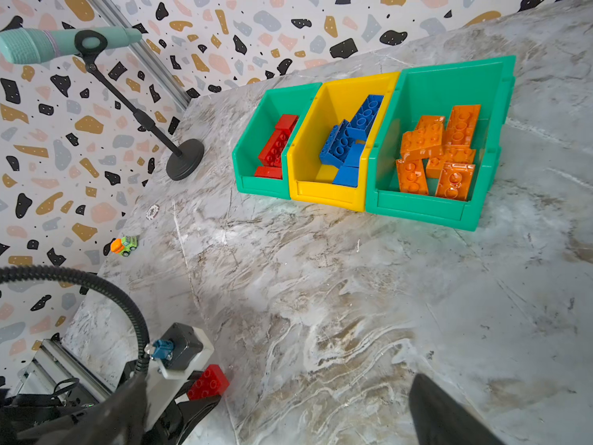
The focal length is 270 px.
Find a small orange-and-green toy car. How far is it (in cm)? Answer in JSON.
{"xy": [123, 245], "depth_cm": 60.8}
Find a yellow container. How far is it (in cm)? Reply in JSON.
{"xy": [341, 95], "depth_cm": 42.6}
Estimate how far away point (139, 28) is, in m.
0.705
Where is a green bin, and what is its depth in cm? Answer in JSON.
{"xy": [431, 88], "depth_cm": 35.2}
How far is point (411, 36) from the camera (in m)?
0.508
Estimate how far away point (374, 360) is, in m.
0.300
